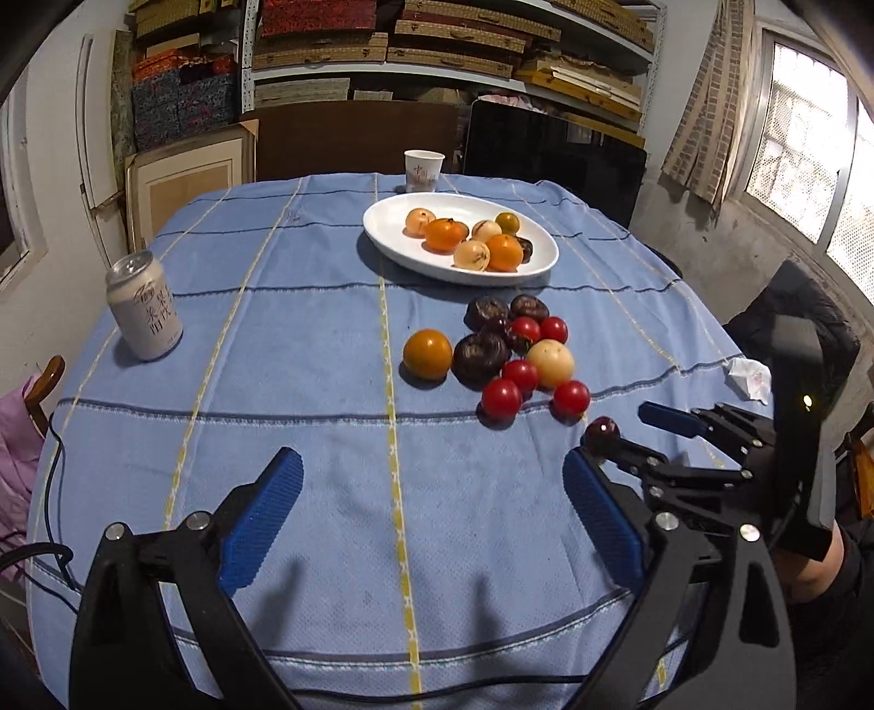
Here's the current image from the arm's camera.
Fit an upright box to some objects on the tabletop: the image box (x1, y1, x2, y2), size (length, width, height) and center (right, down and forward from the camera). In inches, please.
red cherry tomato: [481, 377, 522, 419]; [1.1, 0.9, 0.9]; [1.8, 1.4, 9.5] in
red cherry tomato: [552, 380, 591, 417]; [1.1, 0.9, 0.9]; [4.1, 1.5, 9.8] in

